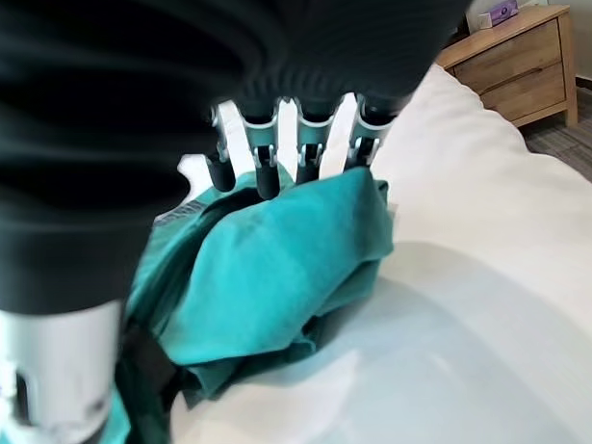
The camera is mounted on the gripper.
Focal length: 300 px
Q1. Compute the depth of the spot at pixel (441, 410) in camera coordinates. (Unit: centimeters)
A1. It's 13.0 centimeters away.

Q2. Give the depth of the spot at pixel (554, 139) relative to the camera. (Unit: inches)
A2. It's about 57.5 inches away.

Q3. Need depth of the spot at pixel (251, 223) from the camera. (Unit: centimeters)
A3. The spot at pixel (251, 223) sits about 18.4 centimeters away.

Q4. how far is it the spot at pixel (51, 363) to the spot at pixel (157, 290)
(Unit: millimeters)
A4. Somewhere around 165 millimeters.

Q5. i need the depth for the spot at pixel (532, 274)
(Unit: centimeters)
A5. Roughly 15.7 centimeters from the viewpoint.

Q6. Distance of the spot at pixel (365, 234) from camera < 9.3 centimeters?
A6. nope

